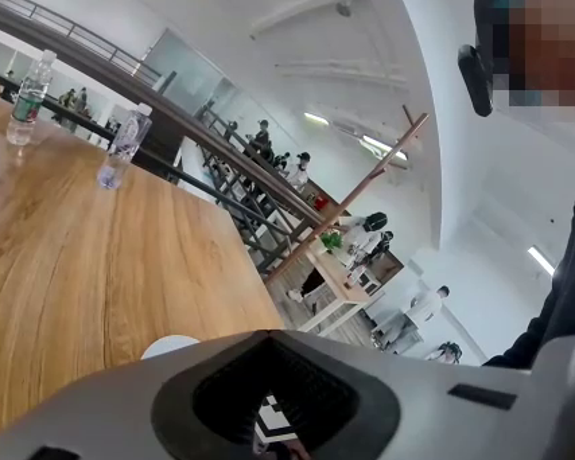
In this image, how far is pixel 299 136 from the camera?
521.2 cm

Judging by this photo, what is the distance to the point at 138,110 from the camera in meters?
0.35

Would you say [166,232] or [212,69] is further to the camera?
[212,69]

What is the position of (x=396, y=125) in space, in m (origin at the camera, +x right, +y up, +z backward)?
(2.069, 1.947, -3.376)

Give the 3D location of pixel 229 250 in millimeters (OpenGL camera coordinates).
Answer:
(-188, -69, -642)

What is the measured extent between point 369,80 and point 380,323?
4.40 m

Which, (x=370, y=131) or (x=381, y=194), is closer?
(x=370, y=131)

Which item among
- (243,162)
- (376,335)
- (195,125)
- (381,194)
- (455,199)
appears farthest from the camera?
(381,194)

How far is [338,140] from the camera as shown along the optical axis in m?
4.86

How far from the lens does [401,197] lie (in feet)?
13.46

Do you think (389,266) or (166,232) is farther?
(389,266)

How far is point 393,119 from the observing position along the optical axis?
3288 millimetres

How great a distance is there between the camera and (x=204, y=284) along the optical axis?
442mm

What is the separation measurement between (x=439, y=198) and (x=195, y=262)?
8.099ft

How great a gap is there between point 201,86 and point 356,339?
20.963ft

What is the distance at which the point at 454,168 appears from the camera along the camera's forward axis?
173.4 centimetres

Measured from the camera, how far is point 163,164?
0.73 m

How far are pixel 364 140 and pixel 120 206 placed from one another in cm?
445.8

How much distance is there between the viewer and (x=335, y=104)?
4260 millimetres

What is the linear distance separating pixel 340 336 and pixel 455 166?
247.3cm

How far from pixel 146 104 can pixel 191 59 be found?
5192 mm

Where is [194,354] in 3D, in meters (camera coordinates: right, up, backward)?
(-0.039, -0.054, -0.074)

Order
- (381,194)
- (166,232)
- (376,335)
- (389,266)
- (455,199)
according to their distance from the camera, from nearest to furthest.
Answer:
(166,232)
(455,199)
(376,335)
(389,266)
(381,194)
